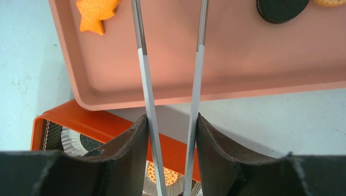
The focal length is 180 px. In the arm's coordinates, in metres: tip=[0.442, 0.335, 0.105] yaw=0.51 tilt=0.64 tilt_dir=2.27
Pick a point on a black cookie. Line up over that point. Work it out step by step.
Black cookie: pixel (282, 9)
Going straight down, the gripper lands at: (179, 100)
Error right in the image ~ 0.100 m
Error up in the image ~ 0.095 m
Image right, in the arm's axes = (cos(yaw), sin(yaw)) = (cos(0.51), sin(0.51)) = (0.873, 0.488)
Image up, in the arm's axes = (-sin(yaw), cos(yaw)) = (-0.488, 0.873)
Move = error right * image right + error up * image up = 0.100 * (0.873, 0.488) + 0.095 * (-0.488, 0.873) = (0.041, 0.132) m
New position = tip + move = (0.442, 0.335) + (0.041, 0.132) = (0.483, 0.467) m
Length of the move = sqrt(0.041**2 + 0.132**2) = 0.138 m
Lined up already (within 0.02 m)? 0.138 >= 0.02, so no
